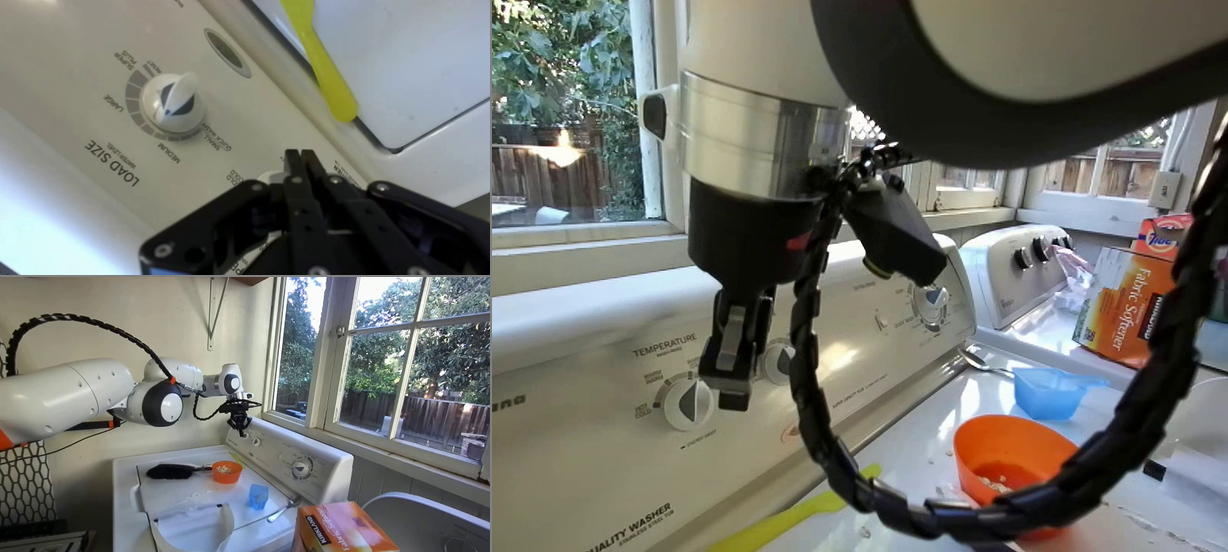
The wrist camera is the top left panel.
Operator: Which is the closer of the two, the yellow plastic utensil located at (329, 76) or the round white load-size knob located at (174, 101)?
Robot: the round white load-size knob
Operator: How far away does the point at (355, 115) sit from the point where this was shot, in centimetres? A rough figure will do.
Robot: 26 cm
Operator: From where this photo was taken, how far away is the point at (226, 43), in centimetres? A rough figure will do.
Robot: 22 cm
